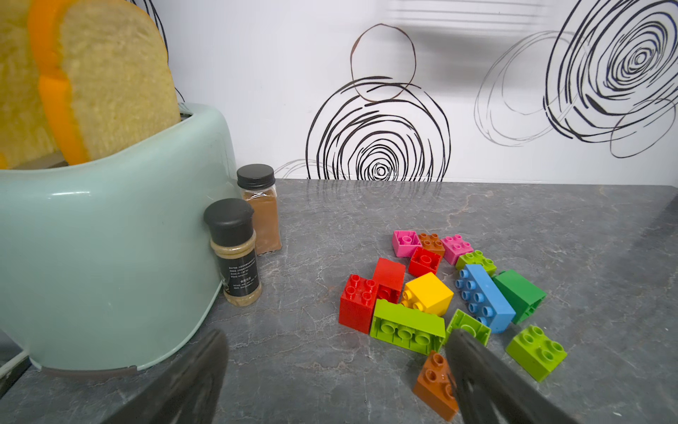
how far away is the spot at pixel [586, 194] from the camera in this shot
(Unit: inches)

Around 20.4 in

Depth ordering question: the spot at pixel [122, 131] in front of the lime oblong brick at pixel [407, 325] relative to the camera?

Yes

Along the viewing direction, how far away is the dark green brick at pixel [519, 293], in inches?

Around 9.9 in

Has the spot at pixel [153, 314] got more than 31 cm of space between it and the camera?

No

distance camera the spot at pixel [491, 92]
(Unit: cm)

Around 46.5 cm

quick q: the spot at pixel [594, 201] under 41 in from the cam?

Yes

